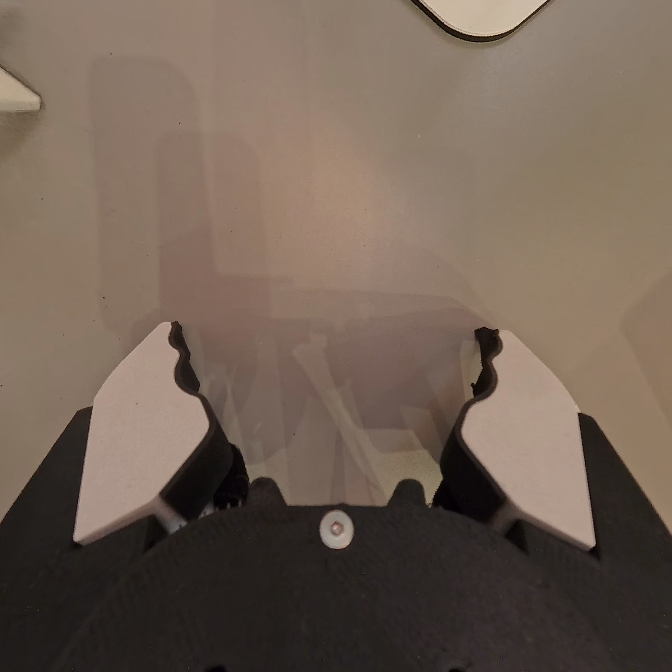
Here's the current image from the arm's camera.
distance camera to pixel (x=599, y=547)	2.0in.
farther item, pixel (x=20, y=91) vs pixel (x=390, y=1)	Pixel (x=390, y=1).
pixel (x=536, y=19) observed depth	6.1in.
